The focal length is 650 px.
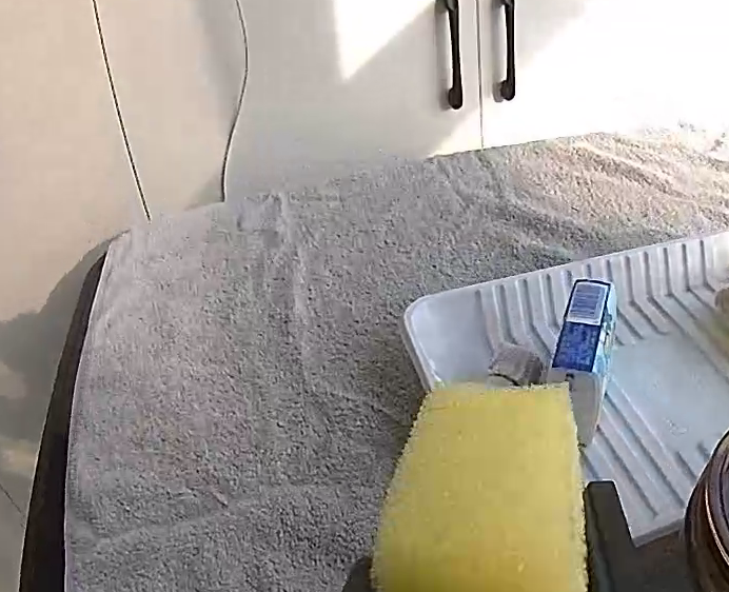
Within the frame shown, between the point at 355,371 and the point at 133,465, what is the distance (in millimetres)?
148

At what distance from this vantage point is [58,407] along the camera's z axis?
1.374 ft

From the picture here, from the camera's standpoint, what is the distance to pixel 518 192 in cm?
55.3

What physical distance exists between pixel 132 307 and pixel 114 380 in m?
0.09

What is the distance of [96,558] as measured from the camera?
0.31 meters

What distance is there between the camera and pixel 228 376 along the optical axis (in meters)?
0.41

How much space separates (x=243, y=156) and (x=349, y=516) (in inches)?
18.54

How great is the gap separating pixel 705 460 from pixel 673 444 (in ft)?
0.07

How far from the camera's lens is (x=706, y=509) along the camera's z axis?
15.5 centimetres

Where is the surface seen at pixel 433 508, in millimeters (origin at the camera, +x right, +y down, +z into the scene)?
(8, 28, 82)

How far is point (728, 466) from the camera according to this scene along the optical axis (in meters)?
0.16

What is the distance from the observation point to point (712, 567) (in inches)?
5.79

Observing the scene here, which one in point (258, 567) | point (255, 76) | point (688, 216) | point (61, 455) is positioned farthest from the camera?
point (255, 76)

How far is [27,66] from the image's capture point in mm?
573

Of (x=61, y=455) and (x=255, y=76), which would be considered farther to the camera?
(x=255, y=76)

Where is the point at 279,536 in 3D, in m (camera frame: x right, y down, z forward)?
(-0.045, 0.116, 0.304)

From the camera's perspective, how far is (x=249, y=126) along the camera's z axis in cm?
66.6

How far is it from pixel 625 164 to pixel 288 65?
13.80 inches

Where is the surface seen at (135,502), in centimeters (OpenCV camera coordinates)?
(-13.2, 11.0, 33.4)

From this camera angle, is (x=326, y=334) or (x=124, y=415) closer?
(x=124, y=415)

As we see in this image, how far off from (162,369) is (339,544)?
195 millimetres

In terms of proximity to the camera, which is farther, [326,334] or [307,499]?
[326,334]

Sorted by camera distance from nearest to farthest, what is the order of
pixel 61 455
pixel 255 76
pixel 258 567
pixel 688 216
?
pixel 258 567, pixel 61 455, pixel 688 216, pixel 255 76
